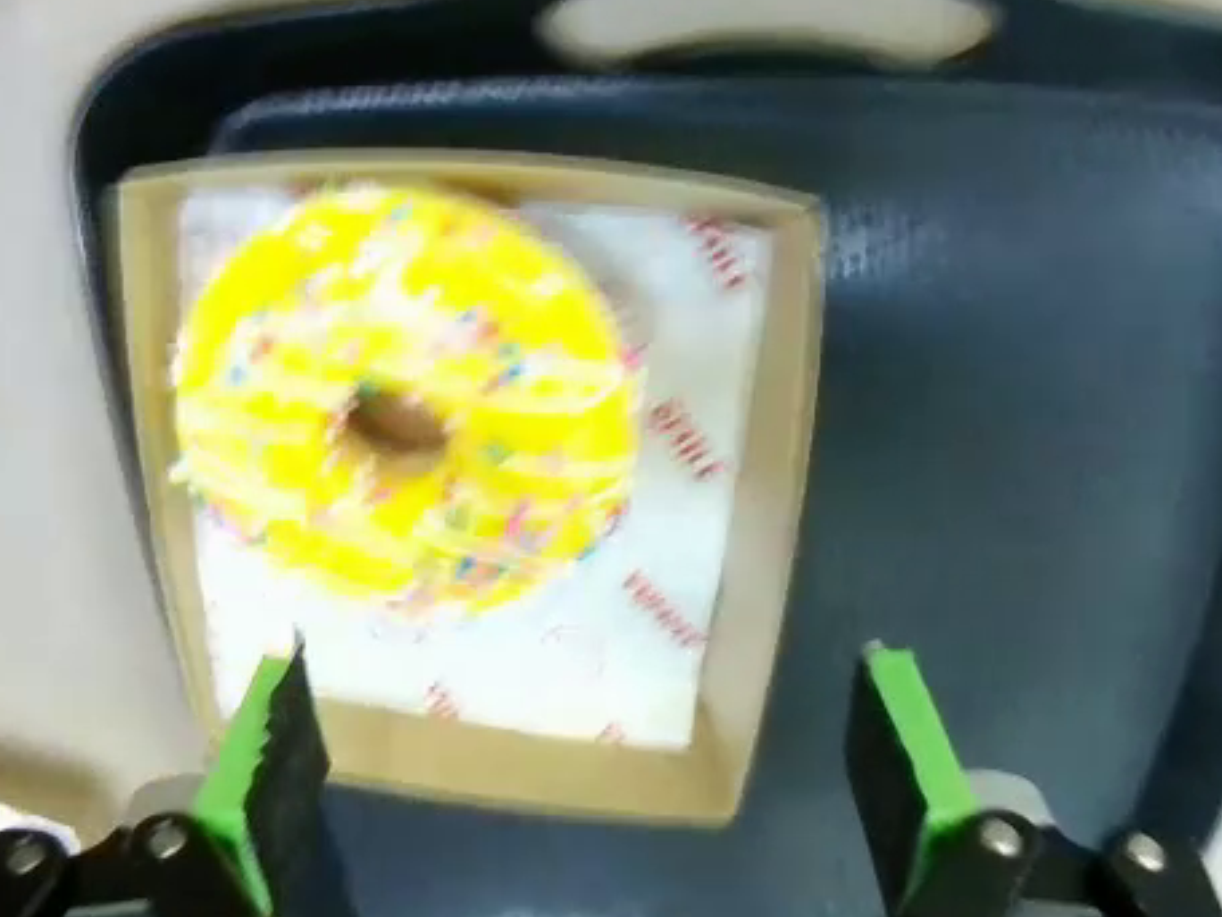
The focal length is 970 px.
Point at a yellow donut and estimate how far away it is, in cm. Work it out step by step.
Location: (411, 392)
Endpoints: (178, 345), (635, 450)
Span in the image = √((635 − 178)² + (450 − 345)²) = 469 px
True span ≈ 9.1 cm
Distance from the camera = focal length × true span / span in the image = 970 × 9.1 / 469 = 18.8 cm
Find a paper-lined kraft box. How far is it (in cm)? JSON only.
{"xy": [440, 760], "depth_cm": 22.7}
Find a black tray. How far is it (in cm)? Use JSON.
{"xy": [1108, 223], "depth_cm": 18.8}
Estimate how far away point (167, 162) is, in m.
0.195
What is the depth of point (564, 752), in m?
0.229
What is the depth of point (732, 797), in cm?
20.8
